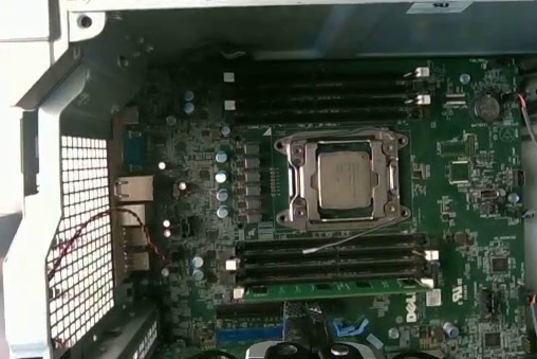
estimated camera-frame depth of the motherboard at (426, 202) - 325 mm
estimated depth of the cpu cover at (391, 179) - 318 mm
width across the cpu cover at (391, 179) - 83 mm
